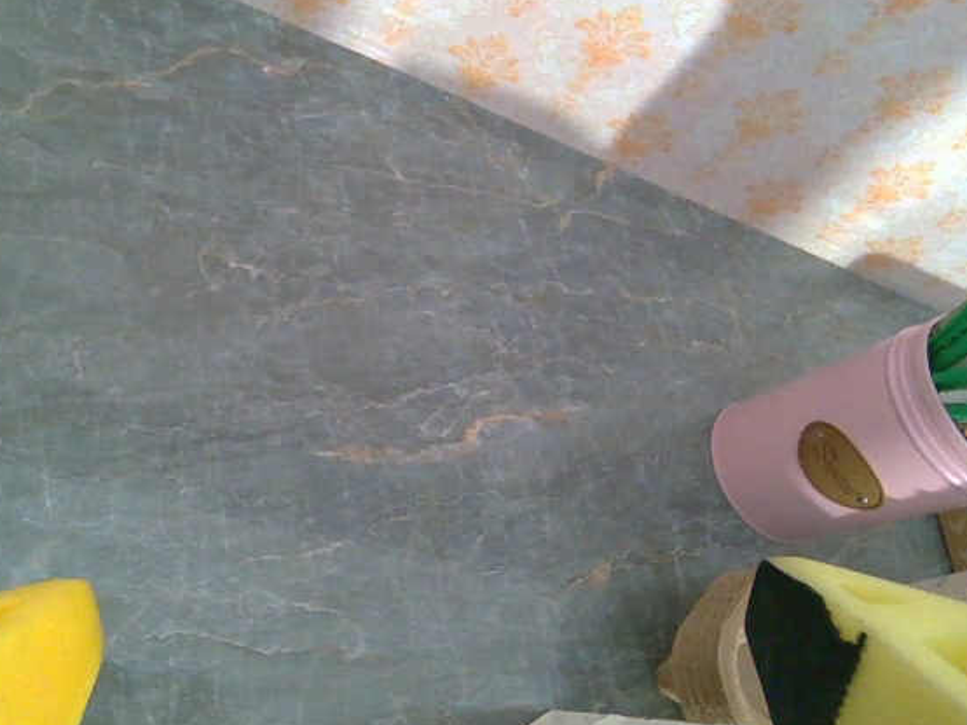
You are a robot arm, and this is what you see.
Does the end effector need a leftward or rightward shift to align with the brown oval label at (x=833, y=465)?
Right

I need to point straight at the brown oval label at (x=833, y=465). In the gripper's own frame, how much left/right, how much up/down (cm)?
25 centimetres to the right, then 17 centimetres down

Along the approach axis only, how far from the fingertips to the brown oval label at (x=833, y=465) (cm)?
Approximately 27 centimetres

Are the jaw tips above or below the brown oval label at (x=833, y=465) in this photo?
Below

